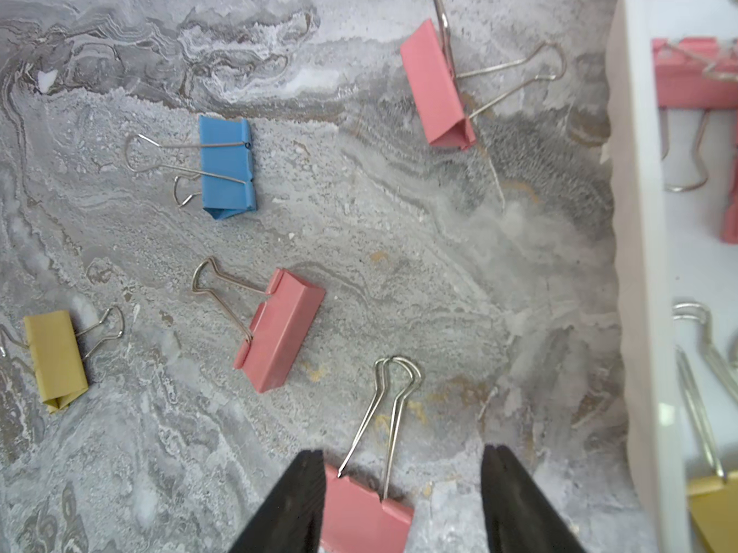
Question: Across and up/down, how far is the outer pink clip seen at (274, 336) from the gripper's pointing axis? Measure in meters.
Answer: 0.059 m left, 0.022 m down

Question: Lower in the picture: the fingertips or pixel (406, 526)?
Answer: pixel (406, 526)

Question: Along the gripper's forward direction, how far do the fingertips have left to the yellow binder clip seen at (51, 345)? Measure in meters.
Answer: 0.104 m

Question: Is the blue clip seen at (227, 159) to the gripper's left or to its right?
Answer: left

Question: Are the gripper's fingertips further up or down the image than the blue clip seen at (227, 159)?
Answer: down

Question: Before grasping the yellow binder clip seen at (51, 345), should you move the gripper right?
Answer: no

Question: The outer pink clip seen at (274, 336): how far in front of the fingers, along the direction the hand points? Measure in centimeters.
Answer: 7.4 cm

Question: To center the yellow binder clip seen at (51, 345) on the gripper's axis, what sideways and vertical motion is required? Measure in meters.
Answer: 0.202 m left, 0.053 m down

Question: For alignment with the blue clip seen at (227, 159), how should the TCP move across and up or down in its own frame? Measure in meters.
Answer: 0.095 m left, 0.039 m up

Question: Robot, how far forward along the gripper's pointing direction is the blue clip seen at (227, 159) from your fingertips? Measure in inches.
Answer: 5.4 in

